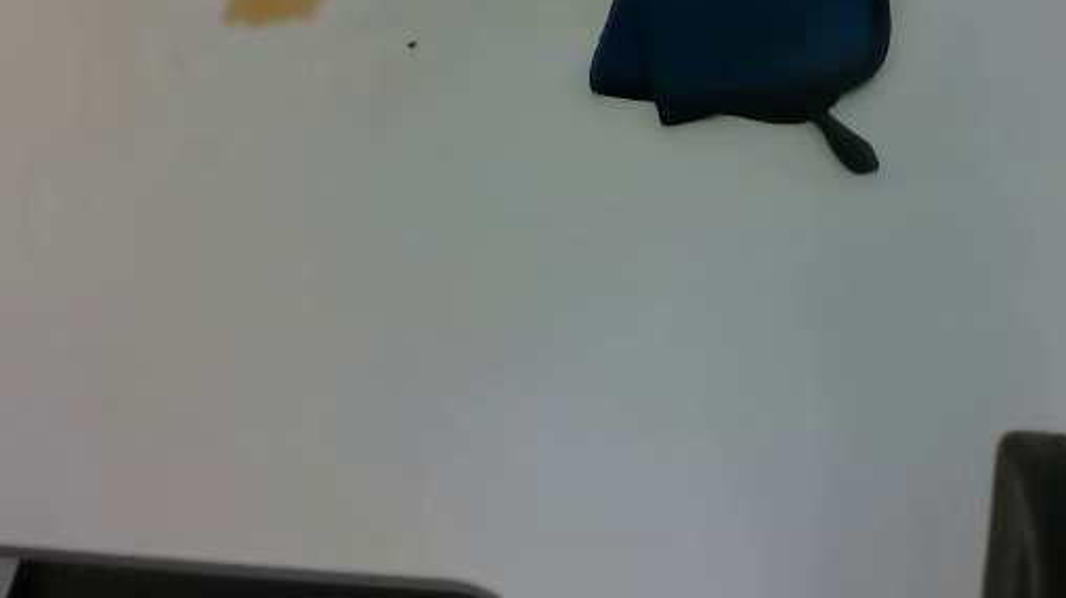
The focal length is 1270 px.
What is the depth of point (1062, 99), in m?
0.568
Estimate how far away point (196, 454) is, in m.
0.500
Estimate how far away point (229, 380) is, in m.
0.517
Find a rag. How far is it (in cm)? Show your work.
Position in the image: (743, 19)
Edge pixels: (605, 23), (889, 49)
Size in the image = sqrt((889 - 605)^2 + (49 - 23)^2) = 285 px
Real size: about 13.0 cm
Distance from the camera = focal length * real size / size in the image = 1270 * 13.0 / 285 = 57.9 cm
